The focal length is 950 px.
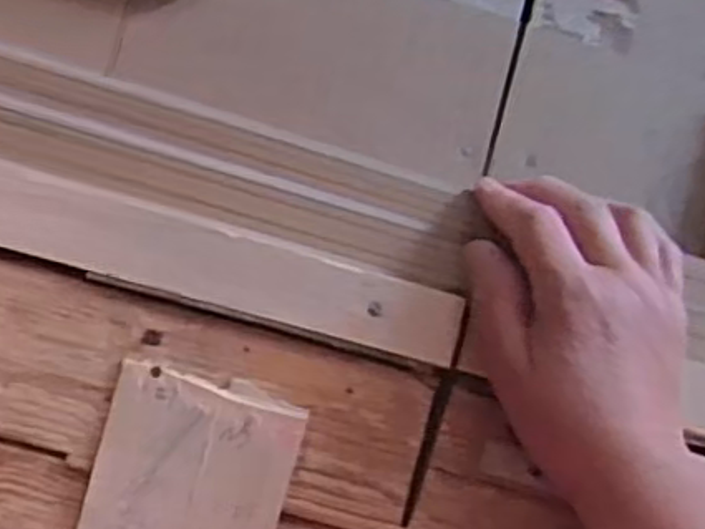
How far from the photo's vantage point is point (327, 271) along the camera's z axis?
15.94 inches

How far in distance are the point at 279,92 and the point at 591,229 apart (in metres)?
0.16

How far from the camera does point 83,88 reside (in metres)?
0.44

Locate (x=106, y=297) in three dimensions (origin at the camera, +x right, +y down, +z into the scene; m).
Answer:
(-0.103, 0.014, 0.398)

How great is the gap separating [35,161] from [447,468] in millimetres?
220

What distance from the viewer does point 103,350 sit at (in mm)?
396

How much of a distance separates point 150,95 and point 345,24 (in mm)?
98

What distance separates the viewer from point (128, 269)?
398mm

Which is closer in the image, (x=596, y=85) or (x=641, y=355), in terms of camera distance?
(x=641, y=355)

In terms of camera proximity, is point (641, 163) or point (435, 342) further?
point (641, 163)

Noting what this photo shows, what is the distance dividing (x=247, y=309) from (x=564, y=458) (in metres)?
0.14

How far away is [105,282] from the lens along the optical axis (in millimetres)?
397

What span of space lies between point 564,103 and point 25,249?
261mm

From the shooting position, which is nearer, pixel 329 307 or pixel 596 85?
pixel 329 307

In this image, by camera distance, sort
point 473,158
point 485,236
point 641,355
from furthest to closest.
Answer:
point 473,158 → point 485,236 → point 641,355

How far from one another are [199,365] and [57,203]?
9.0 centimetres

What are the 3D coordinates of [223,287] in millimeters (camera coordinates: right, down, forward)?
(-55, 10, 401)

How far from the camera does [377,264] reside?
411mm

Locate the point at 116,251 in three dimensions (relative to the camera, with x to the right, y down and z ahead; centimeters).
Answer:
(-9.8, -0.5, 39.9)

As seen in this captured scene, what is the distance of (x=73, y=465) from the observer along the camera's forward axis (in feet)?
1.30

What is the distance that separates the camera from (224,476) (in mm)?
398

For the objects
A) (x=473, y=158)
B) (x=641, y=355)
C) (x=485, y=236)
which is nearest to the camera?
(x=641, y=355)

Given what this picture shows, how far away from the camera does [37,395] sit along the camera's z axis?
1.295 ft
